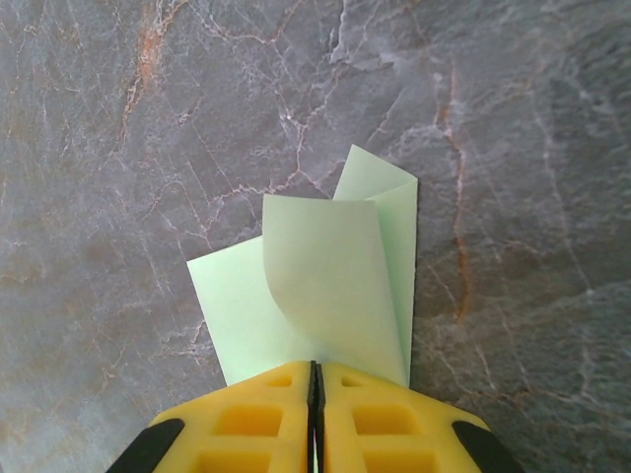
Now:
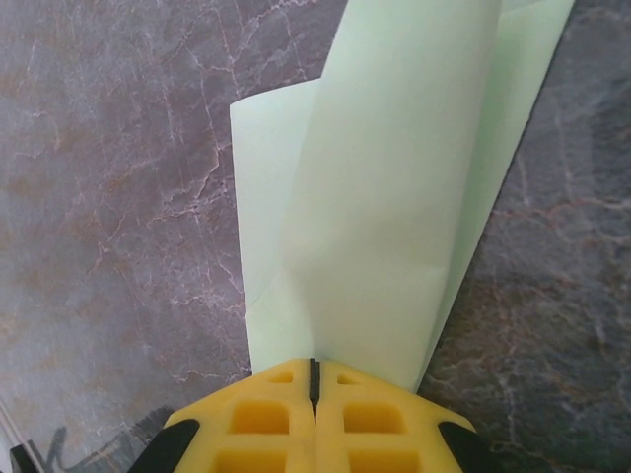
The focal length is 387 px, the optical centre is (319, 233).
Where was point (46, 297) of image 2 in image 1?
[56, 410]
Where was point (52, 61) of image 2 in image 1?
[26, 199]
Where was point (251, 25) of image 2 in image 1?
[217, 202]
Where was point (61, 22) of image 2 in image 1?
[29, 166]
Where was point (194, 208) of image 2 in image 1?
[193, 351]
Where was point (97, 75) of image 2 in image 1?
[73, 219]
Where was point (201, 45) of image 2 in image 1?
[172, 211]
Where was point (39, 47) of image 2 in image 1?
[11, 185]
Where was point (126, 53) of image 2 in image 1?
[100, 205]
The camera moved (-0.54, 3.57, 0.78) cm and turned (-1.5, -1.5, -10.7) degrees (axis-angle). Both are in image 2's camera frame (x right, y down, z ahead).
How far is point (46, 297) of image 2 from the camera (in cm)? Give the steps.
Match in image 1: (56, 410)
Lens distortion: small
With the camera's turn undone = (56, 410) rotated by (1.5, 1.5, 10.7) degrees = (47, 346)
Shift in y = 346 - 297 = 49 px
Pixels from centre = 346 - 233 = 113 px
Depth = (focal length * move down - pixels from centre * move ahead) / shift = (387 * 3.57 - 113 * 0.78) / 49 = (1381.59 - 88.14) / 49 = 1293.45 / 49 = 26.4 cm
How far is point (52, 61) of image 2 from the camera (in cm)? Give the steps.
Match in image 1: (26, 199)
Lens distortion: small
With the camera's turn undone = (26, 199) rotated by (1.5, 1.5, 10.7) degrees = (52, 137)
Shift in y = 137 - 61 = 76 px
Pixels from centre = 137 - 233 = -96 px
Depth = (focal length * move down - pixels from centre * move ahead) / shift = (387 * 3.57 - (-96) * 0.78) / 76 = (1381.59 - (-74.88)) / 76 = 1456.47 / 76 = 19.2 cm
